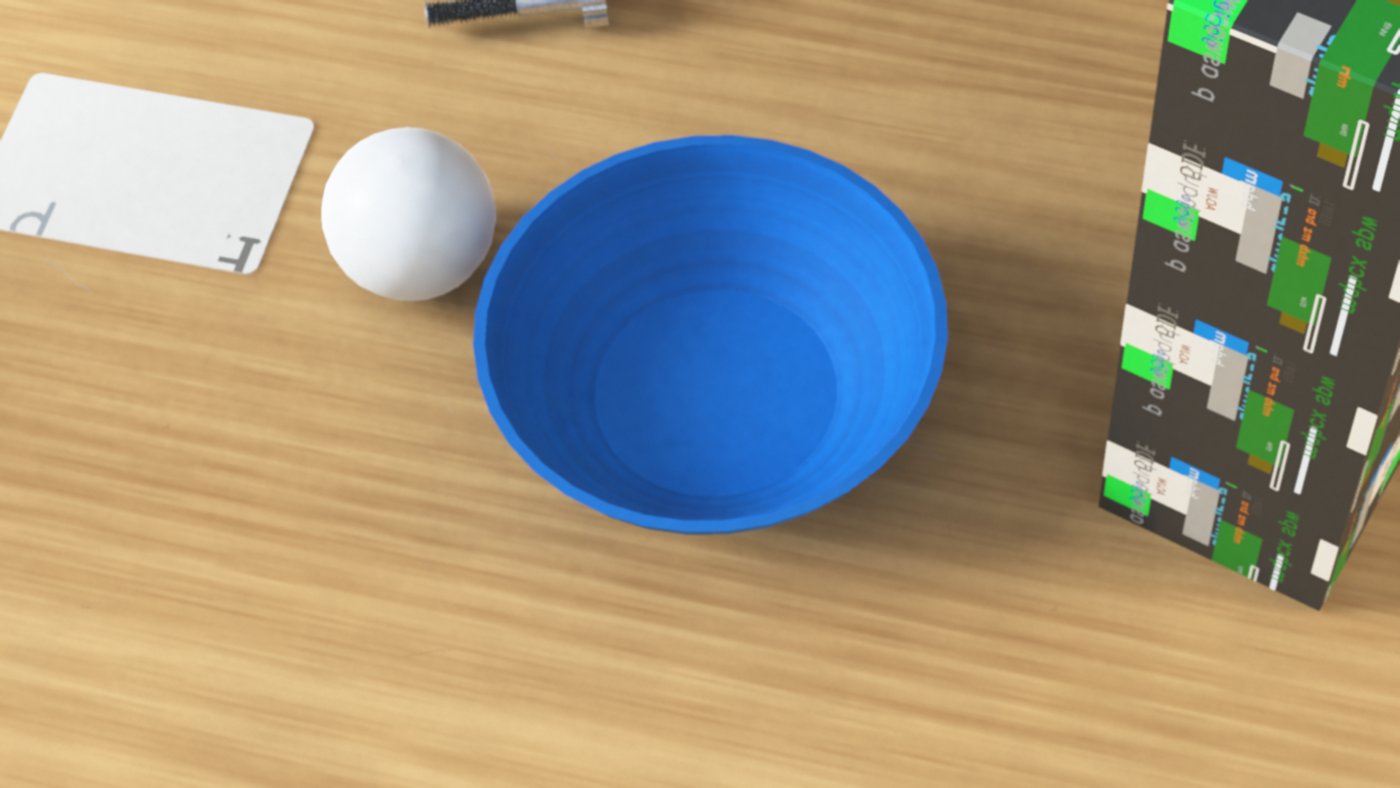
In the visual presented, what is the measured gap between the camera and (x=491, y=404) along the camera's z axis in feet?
2.224

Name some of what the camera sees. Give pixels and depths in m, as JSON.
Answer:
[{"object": "card", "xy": [147, 172], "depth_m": 0.766}, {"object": "bolt", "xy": [511, 7], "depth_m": 0.778}]

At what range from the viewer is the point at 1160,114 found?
555mm

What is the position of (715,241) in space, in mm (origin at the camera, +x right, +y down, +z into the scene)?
(4, -41, 729)

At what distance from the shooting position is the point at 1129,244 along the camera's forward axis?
73.6cm

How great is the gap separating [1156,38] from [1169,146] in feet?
0.719

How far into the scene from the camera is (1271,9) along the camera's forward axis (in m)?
0.524

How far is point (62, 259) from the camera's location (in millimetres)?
753

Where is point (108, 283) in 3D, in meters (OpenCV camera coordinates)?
(-0.161, -0.030, 0.748)

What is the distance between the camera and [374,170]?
2.318ft

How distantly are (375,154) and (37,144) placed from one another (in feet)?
0.398

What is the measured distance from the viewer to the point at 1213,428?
0.635 metres

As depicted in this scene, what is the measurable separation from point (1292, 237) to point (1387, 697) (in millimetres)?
151

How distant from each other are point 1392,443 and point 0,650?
34.7 cm

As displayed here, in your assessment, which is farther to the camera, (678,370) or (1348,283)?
(678,370)

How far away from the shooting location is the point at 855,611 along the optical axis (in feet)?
2.237

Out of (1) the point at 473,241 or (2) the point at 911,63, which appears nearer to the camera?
(1) the point at 473,241
